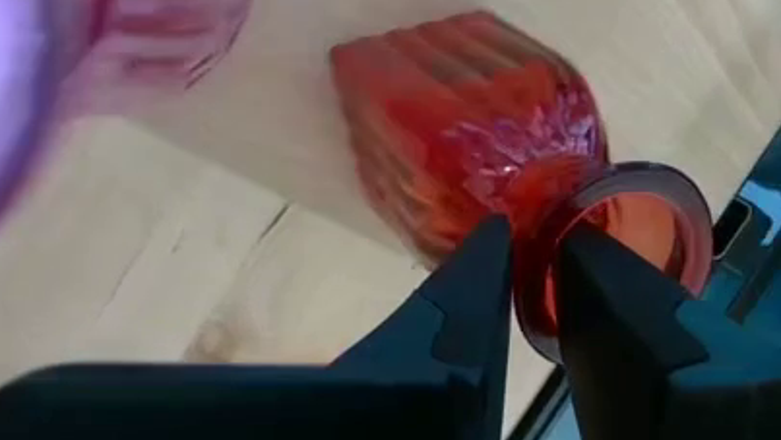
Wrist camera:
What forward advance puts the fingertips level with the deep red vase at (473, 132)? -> 2 cm.
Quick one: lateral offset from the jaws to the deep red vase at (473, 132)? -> Left 1 cm.
